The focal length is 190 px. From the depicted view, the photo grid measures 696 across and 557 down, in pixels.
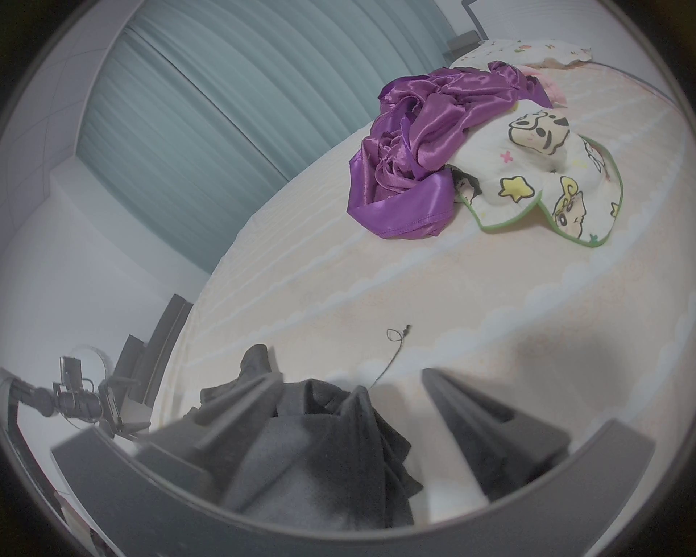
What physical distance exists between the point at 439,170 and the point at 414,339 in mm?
131

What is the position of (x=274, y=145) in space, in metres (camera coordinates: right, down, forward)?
(-0.544, -0.987, 1.165)

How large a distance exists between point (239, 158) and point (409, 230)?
1.646m

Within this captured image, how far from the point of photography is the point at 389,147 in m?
0.182

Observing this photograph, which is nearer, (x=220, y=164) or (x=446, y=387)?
(x=446, y=387)

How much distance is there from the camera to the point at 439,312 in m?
0.112

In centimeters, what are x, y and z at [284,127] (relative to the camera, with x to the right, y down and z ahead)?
(-45.2, -107.7, 108.0)

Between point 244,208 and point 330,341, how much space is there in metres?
1.772

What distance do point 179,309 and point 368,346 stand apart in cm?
237.0

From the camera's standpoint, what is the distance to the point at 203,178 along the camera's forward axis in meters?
1.252

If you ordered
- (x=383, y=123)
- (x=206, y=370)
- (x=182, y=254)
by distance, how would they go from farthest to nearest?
(x=182, y=254)
(x=206, y=370)
(x=383, y=123)

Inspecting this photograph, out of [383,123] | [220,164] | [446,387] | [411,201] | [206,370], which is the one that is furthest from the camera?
[220,164]

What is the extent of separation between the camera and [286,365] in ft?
0.540

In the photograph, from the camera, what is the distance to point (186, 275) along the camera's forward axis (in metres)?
1.774

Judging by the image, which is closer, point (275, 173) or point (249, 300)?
point (249, 300)

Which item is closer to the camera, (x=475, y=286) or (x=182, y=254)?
(x=475, y=286)

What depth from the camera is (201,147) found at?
1070 millimetres

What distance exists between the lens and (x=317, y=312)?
184 mm

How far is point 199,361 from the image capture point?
0.316 metres

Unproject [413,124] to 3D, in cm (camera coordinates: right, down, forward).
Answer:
(5.6, -13.1, 12.8)

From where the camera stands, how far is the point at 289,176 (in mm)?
1342

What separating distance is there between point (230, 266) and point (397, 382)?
0.706m

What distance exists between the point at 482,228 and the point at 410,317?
8.5 centimetres
